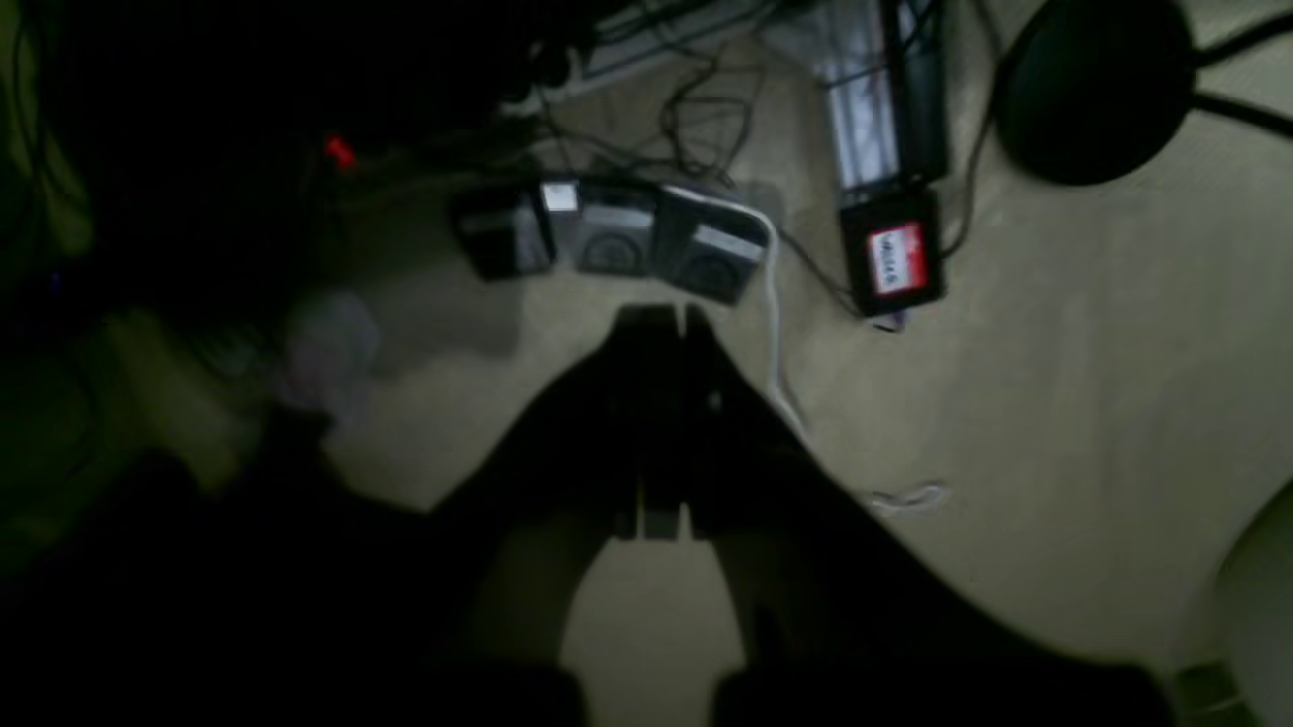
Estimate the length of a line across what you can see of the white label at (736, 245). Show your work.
True size ≈ 8.6 cm
Edge pixels: (696, 231), (762, 255)
Size in the image = sqrt((762 - 696)^2 + (255 - 231)^2) = 70 px
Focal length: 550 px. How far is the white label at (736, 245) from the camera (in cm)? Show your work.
Distance from the camera = focal length * true size / size in the image = 550 * 8.6 / 70 = 67.6 cm
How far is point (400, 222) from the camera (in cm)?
68.0
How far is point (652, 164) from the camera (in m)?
0.645
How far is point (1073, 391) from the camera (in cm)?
76.3
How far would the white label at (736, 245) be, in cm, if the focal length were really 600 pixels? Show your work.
Distance from the camera = focal length * true size / size in the image = 600 * 8.6 / 70 = 73.7 cm
